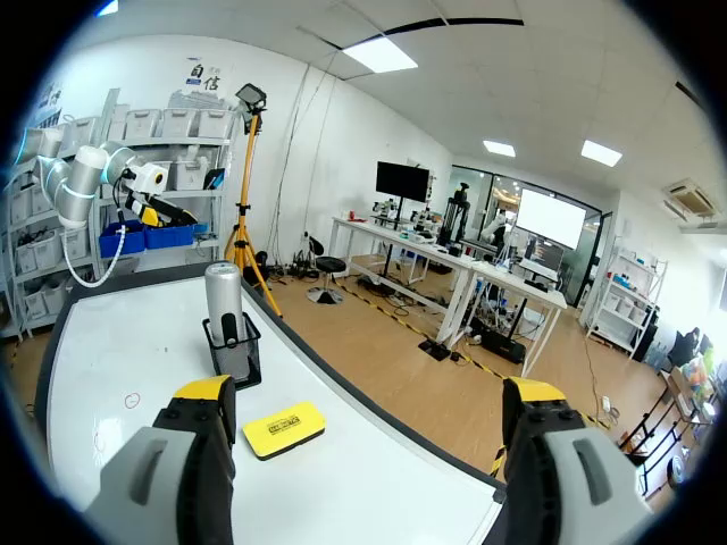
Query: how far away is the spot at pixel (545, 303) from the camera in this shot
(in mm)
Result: 1286 mm
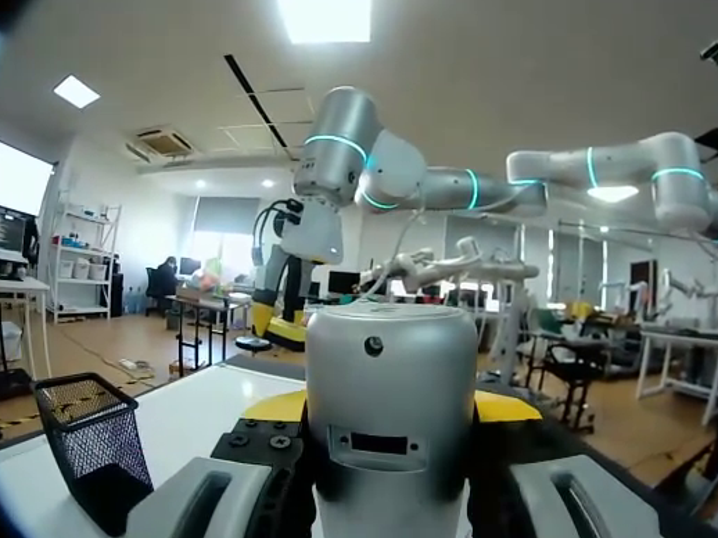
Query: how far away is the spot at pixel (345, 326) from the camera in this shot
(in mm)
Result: 76 mm
